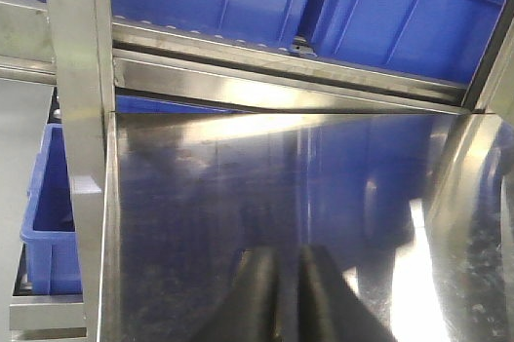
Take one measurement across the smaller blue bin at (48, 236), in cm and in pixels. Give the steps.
Real size ~ 26.9 cm
Endpoints: (38, 156), (56, 293)
Size in the image = sqrt((56 - 38)**2 + (293 - 156)**2) = 138 px
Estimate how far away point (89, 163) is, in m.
0.648
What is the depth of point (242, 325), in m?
0.081
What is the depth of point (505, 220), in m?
0.567
